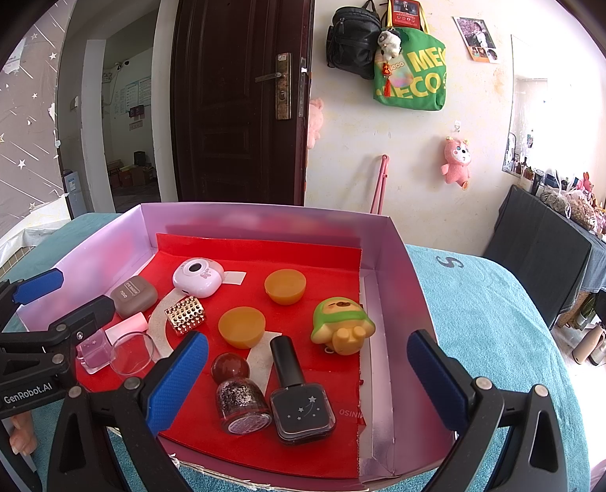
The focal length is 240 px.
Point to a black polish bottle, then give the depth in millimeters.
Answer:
(300, 403), 114 millimeters

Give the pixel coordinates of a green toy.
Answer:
[340, 325]

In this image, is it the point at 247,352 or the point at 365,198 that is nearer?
the point at 247,352

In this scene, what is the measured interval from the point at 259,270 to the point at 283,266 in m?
0.026

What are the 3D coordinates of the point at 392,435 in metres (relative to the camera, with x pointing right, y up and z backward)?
(0.056, -0.118, -0.108)

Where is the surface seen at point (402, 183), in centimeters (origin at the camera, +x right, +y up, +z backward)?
(48.9, 31.5, -109.2)

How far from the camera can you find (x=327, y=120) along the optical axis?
1.023 metres

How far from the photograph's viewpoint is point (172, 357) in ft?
0.253

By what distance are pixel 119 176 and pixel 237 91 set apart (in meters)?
3.921

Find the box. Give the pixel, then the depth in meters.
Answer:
(389, 266), 0.208 meters

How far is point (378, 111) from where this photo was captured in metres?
0.951

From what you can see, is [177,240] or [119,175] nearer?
[177,240]

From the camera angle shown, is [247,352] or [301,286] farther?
[301,286]

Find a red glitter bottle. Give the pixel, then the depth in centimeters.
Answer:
[241,399], 11.0 centimeters

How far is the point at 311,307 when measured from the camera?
8.21 inches

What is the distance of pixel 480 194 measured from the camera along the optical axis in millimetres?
1018

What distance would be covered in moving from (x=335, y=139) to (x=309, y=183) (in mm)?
263

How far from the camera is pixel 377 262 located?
25.0 centimetres

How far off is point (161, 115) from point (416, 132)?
1.388 meters

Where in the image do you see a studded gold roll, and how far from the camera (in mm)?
(186,315), 172 mm

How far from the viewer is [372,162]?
3.539ft

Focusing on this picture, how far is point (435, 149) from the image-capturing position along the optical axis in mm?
974
